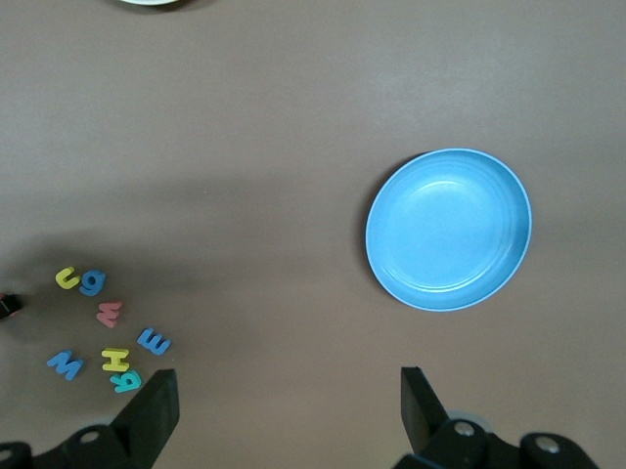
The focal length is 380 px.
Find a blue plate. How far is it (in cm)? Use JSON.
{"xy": [451, 220], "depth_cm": 46.0}
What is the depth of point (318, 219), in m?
0.46
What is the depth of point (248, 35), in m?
0.41
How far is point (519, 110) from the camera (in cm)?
43.4
